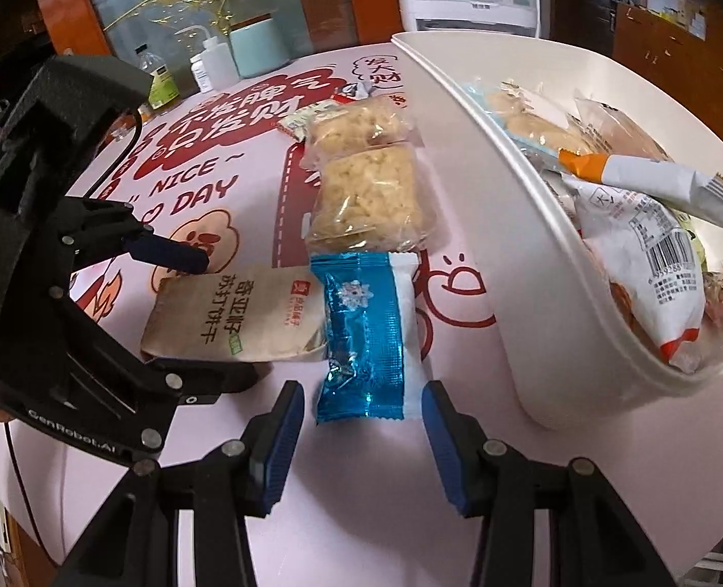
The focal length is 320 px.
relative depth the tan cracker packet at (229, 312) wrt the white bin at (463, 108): 5 cm
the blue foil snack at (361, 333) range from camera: 13 cm
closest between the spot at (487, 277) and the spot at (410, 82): the spot at (487, 277)
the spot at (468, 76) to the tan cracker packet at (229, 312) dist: 30 cm
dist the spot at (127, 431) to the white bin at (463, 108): 17 cm
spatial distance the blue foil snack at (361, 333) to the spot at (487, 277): 7 cm
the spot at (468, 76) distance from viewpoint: 24 cm
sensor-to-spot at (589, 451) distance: 10 cm
